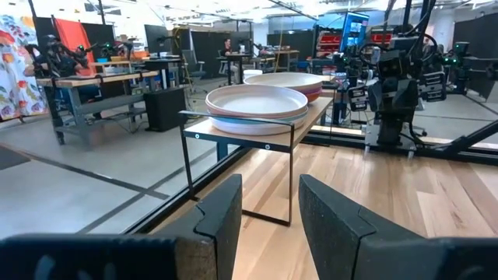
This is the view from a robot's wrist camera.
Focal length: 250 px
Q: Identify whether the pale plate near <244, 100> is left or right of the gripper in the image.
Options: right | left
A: left
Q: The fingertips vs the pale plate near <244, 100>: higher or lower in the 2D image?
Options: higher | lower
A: lower
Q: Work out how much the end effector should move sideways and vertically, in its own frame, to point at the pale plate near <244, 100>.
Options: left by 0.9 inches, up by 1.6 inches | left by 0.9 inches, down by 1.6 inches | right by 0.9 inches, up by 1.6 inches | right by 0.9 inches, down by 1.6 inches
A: left by 0.9 inches, down by 1.6 inches
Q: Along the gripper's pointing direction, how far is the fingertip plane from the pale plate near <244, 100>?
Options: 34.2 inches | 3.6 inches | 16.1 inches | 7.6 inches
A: 16.1 inches
